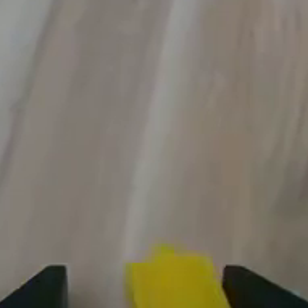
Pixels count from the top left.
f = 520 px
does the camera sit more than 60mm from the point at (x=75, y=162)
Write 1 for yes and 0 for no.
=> 1
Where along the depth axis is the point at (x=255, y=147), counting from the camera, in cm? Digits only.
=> 13.4
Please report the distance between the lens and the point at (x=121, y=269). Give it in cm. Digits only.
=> 11.6
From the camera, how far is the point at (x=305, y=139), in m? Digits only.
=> 0.136
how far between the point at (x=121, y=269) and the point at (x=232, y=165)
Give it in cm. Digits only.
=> 3.8
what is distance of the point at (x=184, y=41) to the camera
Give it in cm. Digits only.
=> 15.1
